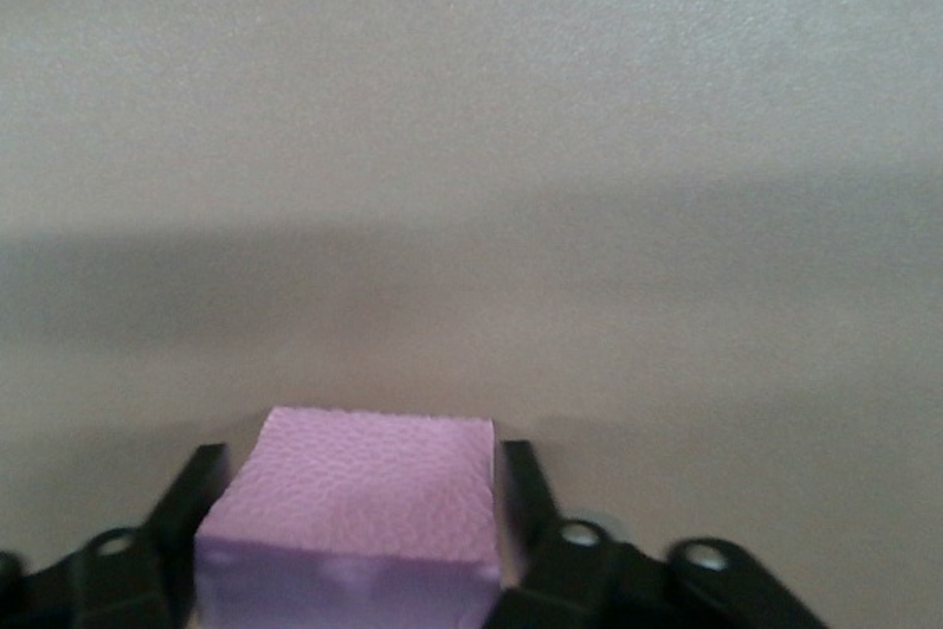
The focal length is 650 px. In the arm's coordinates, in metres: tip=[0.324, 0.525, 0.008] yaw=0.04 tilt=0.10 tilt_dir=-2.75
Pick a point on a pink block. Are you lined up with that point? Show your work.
Pink block: pixel (372, 502)
Where the gripper would land: (366, 464)
Gap right in the image ≈ 0.006 m
Gap up in the image ≈ 0.009 m (measured parallel to the ground, though from here the point appears below the landing spot)
Image right, in the arm's axes = (cos(yaw), sin(yaw)) = (cos(0.04), sin(0.04)) = (0.999, 0.040)
Image up, in the arm's axes = (-sin(yaw), cos(yaw)) = (-0.040, 0.999)
Move = gap right × image right + gap up × image up = 0.006 × (0.999, 0.040) + 0.009 × (-0.040, 0.999) = (0.006, 0.009) m
Goal = tip + move = (0.324, 0.525) + (0.006, 0.009) = (0.330, 0.534) m
Length of the move = √(0.006² + 0.009²) = 0.011 m
Lined up (within 0.02 m)? 0.011 < 0.02, so yes
